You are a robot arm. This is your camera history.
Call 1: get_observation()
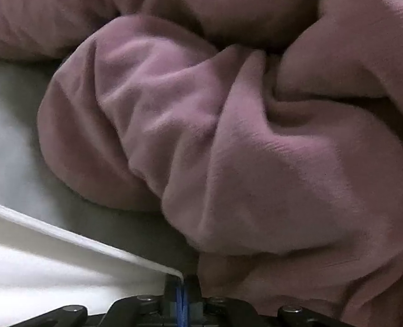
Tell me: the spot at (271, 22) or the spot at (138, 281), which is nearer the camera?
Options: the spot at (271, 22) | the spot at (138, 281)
the spot at (271, 22)
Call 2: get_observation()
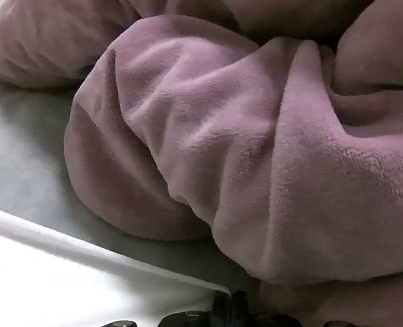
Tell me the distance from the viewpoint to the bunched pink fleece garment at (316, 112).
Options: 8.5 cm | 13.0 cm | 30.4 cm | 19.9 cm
8.5 cm
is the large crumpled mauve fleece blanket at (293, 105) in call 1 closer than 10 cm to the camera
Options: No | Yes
No
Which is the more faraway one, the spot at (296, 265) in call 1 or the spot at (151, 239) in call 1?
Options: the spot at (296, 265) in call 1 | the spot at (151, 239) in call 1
the spot at (151, 239) in call 1
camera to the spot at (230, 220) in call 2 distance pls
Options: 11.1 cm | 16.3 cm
11.1 cm
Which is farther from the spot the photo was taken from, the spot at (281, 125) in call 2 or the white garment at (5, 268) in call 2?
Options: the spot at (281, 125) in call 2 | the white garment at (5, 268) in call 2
the white garment at (5, 268) in call 2
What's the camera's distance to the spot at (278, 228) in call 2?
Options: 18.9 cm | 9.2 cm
9.2 cm
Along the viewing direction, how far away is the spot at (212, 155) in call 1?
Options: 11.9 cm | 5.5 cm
11.9 cm
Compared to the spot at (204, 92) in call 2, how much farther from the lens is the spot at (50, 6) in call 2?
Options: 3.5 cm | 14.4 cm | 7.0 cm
7.0 cm
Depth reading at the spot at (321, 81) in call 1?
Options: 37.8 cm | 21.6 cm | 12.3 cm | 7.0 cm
12.3 cm
